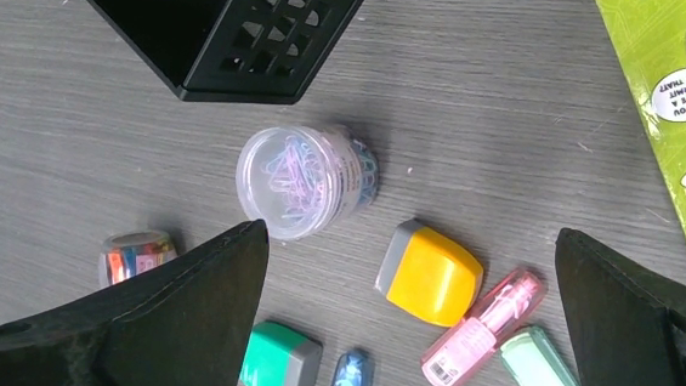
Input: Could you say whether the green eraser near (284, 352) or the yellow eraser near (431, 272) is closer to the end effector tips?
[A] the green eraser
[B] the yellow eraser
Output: B
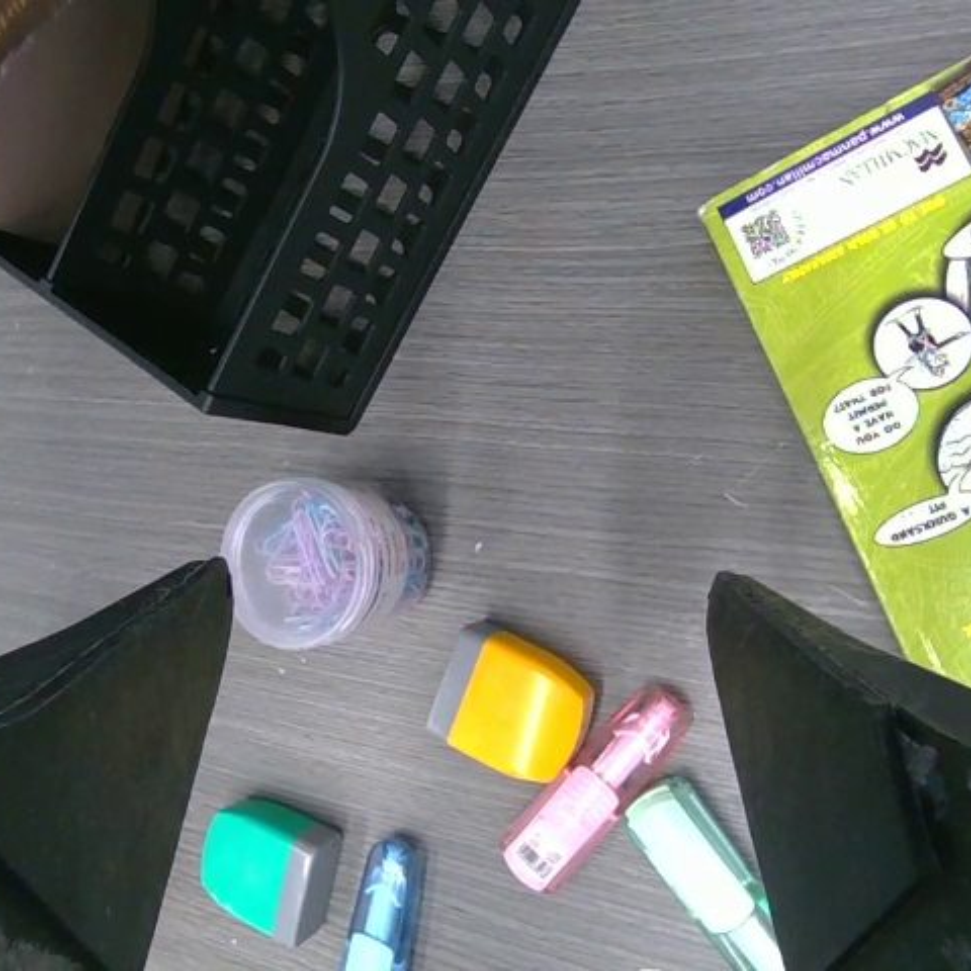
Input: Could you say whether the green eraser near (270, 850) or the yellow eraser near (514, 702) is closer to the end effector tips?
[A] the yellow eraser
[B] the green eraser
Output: A
